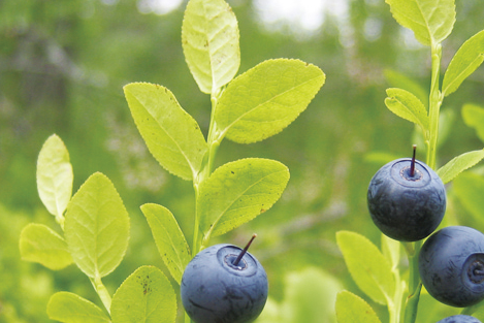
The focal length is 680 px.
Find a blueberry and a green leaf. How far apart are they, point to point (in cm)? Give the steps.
Blueberry: pixel (223, 288), depth ≈ 6.7 cm
Green leaf: pixel (265, 99), depth ≈ 7.3 cm
Difference across the image ≈ 2.0 cm
Depth difference = 7.3 - 6.7 = 0.6 cm
Straight-line distance = √(difference across the image² + depth difference²) = √(2.0² + 0.6²) = 2.1 cm
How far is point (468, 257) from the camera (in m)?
0.067
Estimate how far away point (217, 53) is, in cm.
7.6
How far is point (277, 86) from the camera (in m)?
0.073
